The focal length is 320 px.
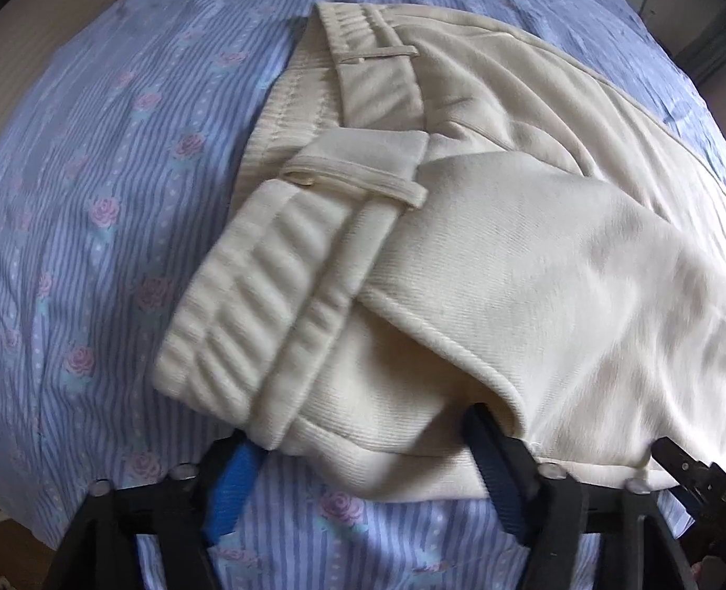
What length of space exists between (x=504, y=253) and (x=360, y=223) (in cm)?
5.2

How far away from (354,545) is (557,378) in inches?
4.78

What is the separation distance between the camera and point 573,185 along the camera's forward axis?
0.129 meters

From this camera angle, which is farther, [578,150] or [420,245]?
[578,150]

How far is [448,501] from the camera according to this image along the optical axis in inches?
4.89

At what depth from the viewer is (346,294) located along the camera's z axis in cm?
9.1

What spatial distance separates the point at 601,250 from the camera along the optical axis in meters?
0.132

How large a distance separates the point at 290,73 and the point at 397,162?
0.129m

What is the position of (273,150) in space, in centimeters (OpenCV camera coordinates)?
(-4.6, -7.6, 15.2)

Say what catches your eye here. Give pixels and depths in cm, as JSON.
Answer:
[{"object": "ribbed waistband", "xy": [247, 304], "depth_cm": 8.9}]

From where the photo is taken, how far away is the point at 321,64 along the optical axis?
173 millimetres

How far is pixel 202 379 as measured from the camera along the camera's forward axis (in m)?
0.083

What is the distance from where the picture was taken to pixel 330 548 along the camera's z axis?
0.115 meters

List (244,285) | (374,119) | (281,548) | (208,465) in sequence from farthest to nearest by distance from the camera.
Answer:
1. (374,119)
2. (281,548)
3. (244,285)
4. (208,465)

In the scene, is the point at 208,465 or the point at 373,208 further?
the point at 373,208

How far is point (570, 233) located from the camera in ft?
0.404

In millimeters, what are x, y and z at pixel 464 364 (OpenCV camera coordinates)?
(31, 21, 93)

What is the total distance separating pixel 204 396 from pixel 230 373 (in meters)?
0.011
